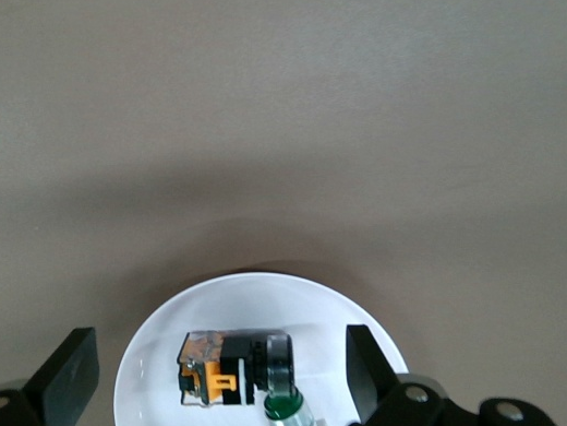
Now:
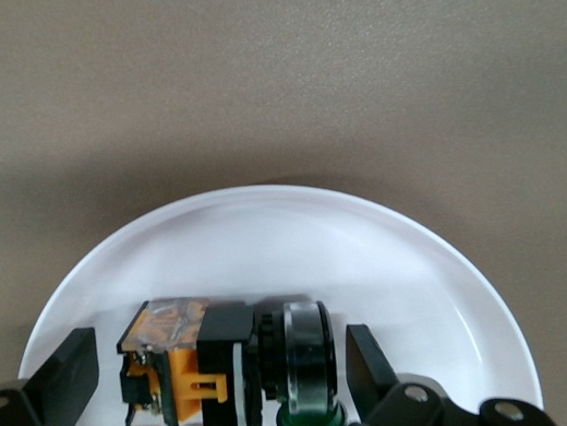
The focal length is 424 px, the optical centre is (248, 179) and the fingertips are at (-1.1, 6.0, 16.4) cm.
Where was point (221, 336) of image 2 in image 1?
[233, 354]
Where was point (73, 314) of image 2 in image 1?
[147, 339]
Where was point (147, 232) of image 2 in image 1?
[189, 293]
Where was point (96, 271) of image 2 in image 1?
[161, 315]
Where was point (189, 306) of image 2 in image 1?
[213, 336]
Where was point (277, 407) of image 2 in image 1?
[265, 396]
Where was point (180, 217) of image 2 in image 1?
[209, 285]
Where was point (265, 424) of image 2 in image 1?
[256, 402]
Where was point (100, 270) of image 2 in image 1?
[163, 315]
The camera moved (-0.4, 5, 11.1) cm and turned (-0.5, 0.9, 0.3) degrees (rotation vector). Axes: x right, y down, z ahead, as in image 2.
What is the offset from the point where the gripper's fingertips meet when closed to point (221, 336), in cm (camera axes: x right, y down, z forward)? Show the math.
In image 1: (233, 354)
Lens distortion: small, but the parallax is too slight for a reliable depth
Depth: about 13.0 cm
Right of the camera = (x - centre x) * depth / focal length = (221 - 248) * 13.0 / 424 = -0.8 cm
Down from the camera = (y - centre y) * depth / focal length = (336 - 179) * 13.0 / 424 = 4.8 cm
From the fingertips = (right, down, depth) - fingertips = (-0.8, 4.8, 13.0) - (-1.1, 6.0, 16.4) = (0.3, -1.2, -3.4) cm
If I closed now, would that point be between the fingertips? maybe
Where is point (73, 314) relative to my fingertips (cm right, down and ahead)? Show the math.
In image 1: (147, 339)
Lens distortion: small
Corrected for the turn = (147, 339) rotated by (0.5, -0.9, -0.3) degrees = (141, 336)
Parallax in x = 141 - 73 = 68 px
Pixels from centre = 141 - 248 = -107 px
Depth = (focal length * move right - pixels from centre * move ahead) / parallax = (424 * (-0.4) - (-107) * 11.1) / 68 = (-169.6 - (-1187.7)) / 68 = 1018.1 / 68 = 15.0 cm
Right of the camera = (x - centre x) * depth / focal length = (73 - 248) * 15.0 / 424 = -6.2 cm
Down from the camera = (y - centre y) * depth / focal length = (314 - 179) * 15.0 / 424 = 4.8 cm
From the fingertips = (right, down, depth) - fingertips = (-6.2, 4.8, 15.0) - (-1.1, 6.0, 16.4) = (-5.1, -1.2, -1.4) cm
If I closed now, would that point be between the fingertips? no
